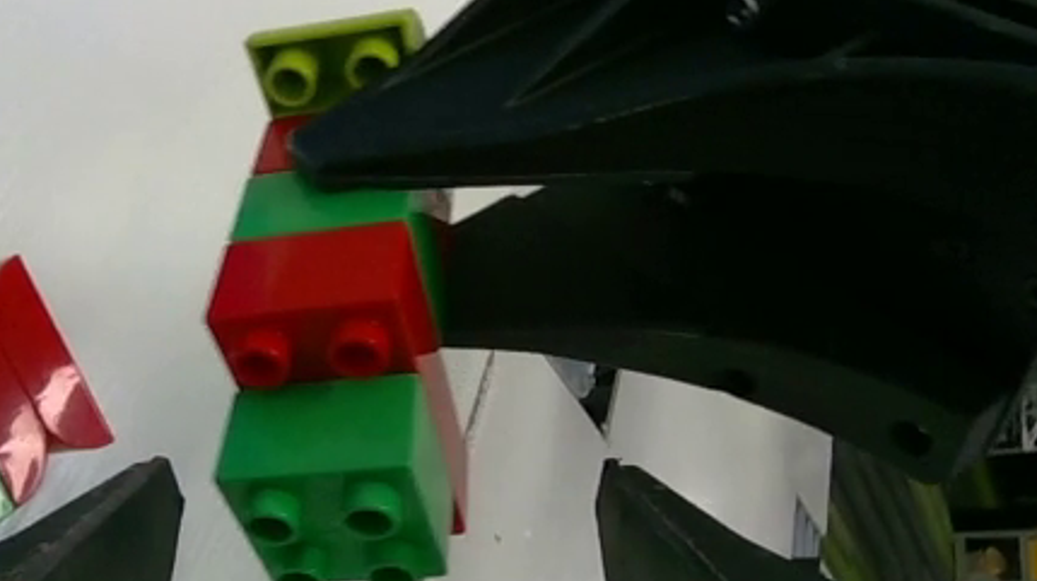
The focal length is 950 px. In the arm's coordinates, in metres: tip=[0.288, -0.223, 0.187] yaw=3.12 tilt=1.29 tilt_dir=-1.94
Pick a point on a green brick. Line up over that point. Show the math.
Green brick: at (334, 480)
Where the gripper would land: (383, 485)
Gap right in the image ~ -0.011 m
Gap up in the image ~ 0.000 m
Image right, in the arm's axes = (cos(yaw), sin(yaw)) = (cos(3.12), sin(3.12)) = (-1.000, 0.022)
Image up, in the arm's axes = (-sin(yaw), cos(yaw)) = (-0.022, -1.000)
Move = gap right * image right + gap up * image up = -0.011 * (-1.000, 0.022) + 0.000 * (-0.022, -1.000) = (0.011, 0.000) m
New position = tip + move = (0.288, -0.223) + (0.011, 0.000) = (0.299, -0.223) m
Length of the move = sqrt(0.011**2 + 0.000**2) = 0.011 m
Lined up before moving (within 0.02 m)? 0.011 < 0.02, so yes
